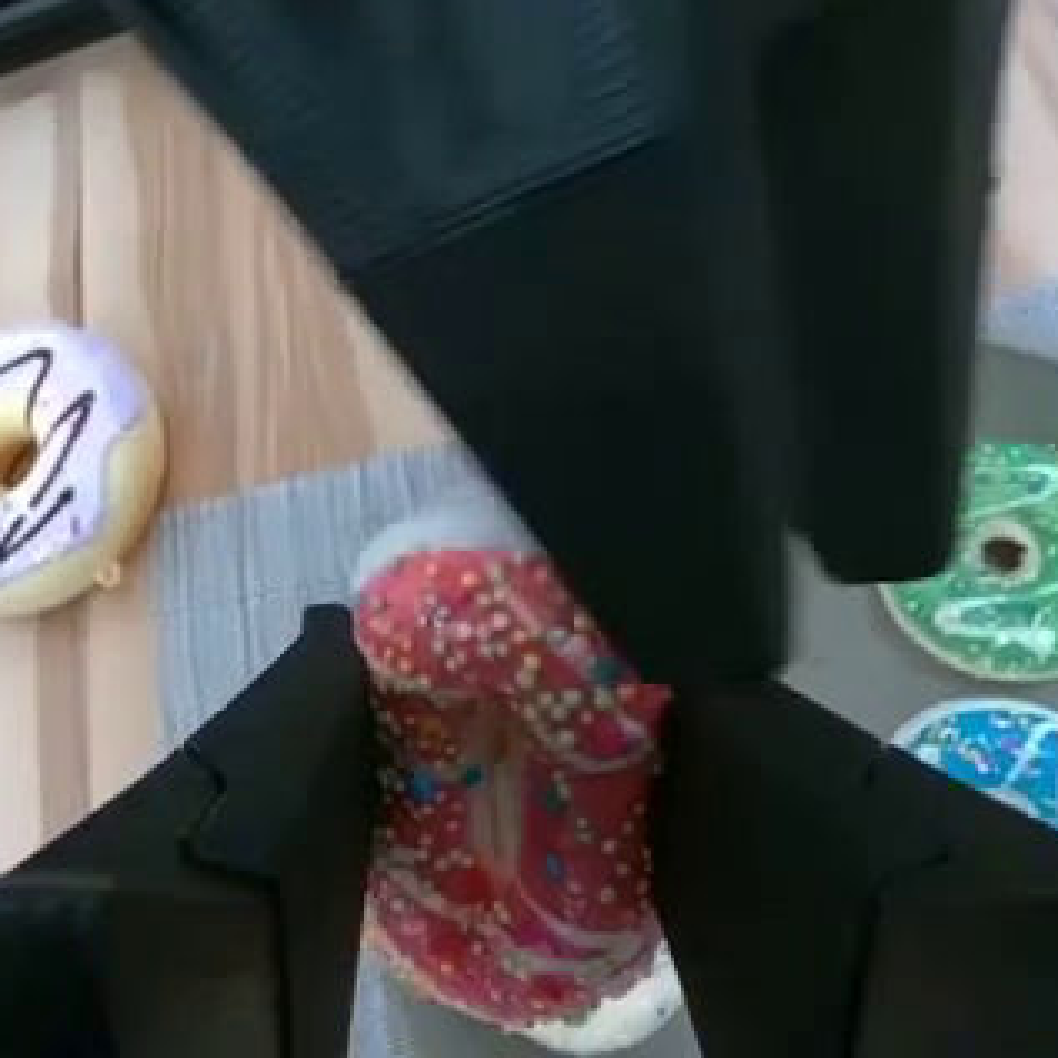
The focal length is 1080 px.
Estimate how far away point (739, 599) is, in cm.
7.0
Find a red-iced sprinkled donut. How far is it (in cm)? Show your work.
Position in the image: (505, 739)
Endpoints: (384, 800), (647, 791)
Apparent size = √((647 - 384)² + (800 - 791)²) = 263 px
True size ≈ 2.2 cm
Depth = focal length × true size / apparent size = 1080 × 2.2 / 263 = 9.0 cm
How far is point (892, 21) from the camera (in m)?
0.090
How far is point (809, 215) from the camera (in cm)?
9.6
